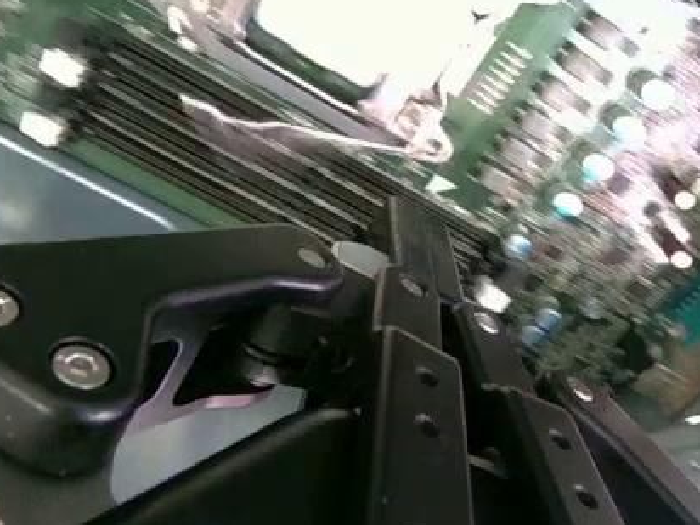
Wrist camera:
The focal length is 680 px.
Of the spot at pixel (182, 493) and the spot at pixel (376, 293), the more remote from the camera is the spot at pixel (376, 293).
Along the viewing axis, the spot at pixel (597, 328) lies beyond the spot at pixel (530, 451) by 15.9 cm.
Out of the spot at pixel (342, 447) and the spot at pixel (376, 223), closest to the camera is the spot at pixel (342, 447).
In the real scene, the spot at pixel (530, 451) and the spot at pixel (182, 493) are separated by 4.5 cm, point to point.
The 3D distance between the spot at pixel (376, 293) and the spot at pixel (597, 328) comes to 15.8 cm.
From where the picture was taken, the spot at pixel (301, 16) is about 18.9 cm away.
